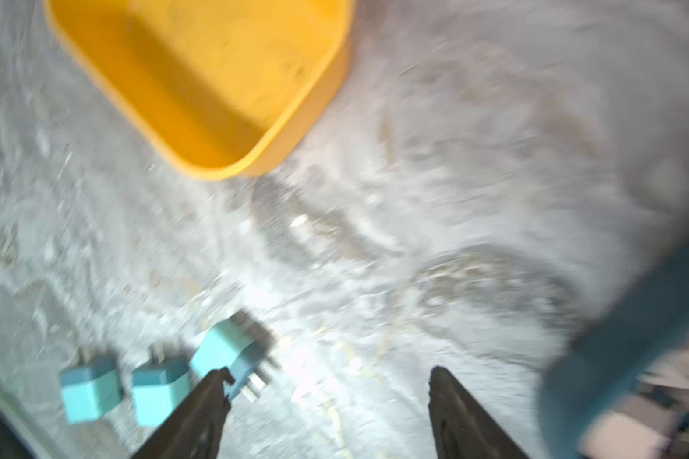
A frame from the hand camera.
**Question:** Which way should someone move the teal plug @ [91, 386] so it appears centred left-to-right in the photo, with the camera unchanged?
**Answer:** right

**Question:** To be centred horizontally in the shot, must the oblong yellow plastic tub @ [211, 45] move to the right or to the left?
**Answer:** right

**Question:** Which way, up or down in the image, would the teal plug have to slide to end up at the oblong yellow plastic tub @ [211, 45]?
**Answer:** up

